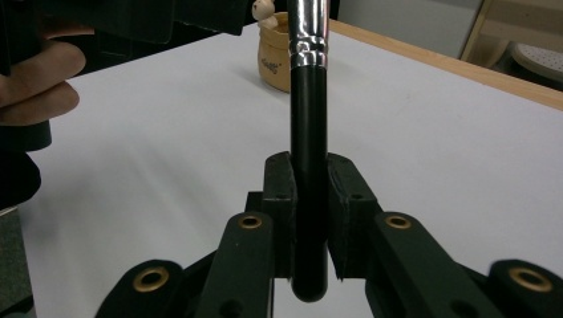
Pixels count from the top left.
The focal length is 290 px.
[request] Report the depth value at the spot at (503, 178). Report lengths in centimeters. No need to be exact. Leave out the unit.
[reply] 26
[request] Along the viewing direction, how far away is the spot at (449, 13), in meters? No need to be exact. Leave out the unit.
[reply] 1.26
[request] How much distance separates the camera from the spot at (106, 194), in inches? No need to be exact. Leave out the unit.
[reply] 10
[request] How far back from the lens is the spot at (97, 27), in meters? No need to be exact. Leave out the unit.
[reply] 0.09
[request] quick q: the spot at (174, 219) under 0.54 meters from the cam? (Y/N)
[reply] Y.
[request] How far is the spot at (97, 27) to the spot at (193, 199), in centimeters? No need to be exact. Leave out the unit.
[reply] 18
